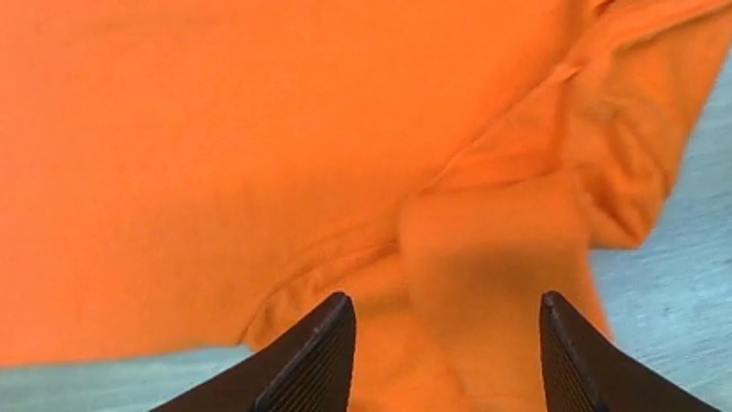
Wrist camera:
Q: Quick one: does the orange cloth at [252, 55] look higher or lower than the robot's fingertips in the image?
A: Higher.
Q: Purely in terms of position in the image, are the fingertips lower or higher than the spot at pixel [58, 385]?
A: Higher.
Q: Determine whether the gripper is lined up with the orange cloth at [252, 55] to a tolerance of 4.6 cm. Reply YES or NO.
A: NO.
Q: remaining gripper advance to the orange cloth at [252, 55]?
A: 10.4 cm.
